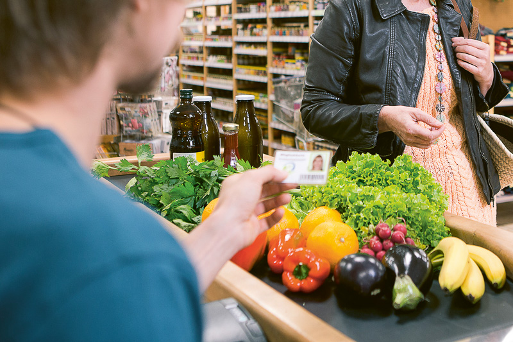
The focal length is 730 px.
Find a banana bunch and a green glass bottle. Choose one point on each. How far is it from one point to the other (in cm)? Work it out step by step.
Banana bunch: pixel (467, 268), depth ≈ 124.9 cm
Green glass bottle: pixel (249, 131), depth ≈ 186.9 cm
Offset in the image plane ≈ 46.5 cm
Depth offset = 186.9 - 124.9 = 62.0 cm
Total distance = √(offset in the image plane² + depth offset²) = √(46.5² + 62.0²) = 77.5 cm
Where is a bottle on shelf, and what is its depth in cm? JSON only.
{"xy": [186, 129], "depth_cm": 176.3}
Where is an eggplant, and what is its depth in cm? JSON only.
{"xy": [408, 275], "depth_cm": 120.0}
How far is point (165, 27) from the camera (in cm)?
90.9
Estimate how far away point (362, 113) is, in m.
1.66
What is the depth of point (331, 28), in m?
1.72
